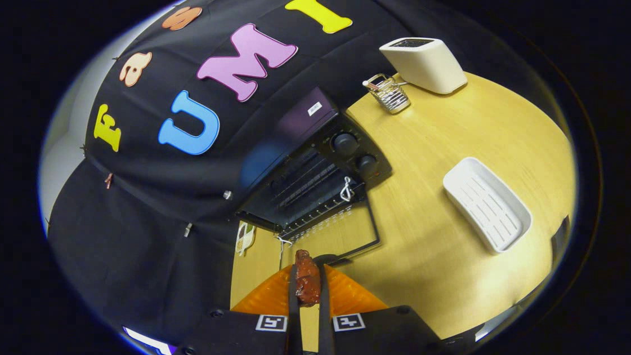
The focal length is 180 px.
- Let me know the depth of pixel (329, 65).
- ~635 millimeters.
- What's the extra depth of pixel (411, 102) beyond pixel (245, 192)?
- ~70 millimeters.
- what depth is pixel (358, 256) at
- ~320 millimeters.
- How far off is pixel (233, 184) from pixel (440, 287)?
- ~973 millimeters.
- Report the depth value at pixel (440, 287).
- ~174 millimeters.
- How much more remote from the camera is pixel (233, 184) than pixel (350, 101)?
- ~161 millimeters.
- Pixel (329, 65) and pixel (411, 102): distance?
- ~413 millimeters.
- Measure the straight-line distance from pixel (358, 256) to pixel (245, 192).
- ~272 millimeters.
